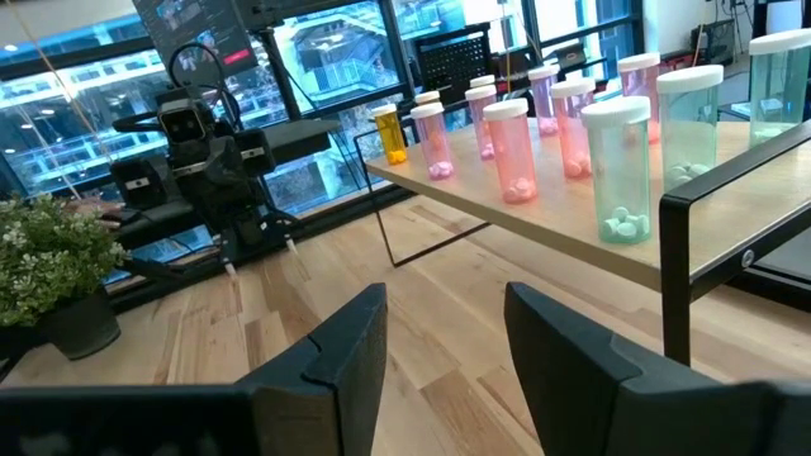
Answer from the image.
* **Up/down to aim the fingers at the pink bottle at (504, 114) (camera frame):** up
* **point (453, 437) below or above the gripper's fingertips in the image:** below
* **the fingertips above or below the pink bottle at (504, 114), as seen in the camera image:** below
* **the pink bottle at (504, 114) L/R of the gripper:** right
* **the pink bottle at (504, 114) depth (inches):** 9.3
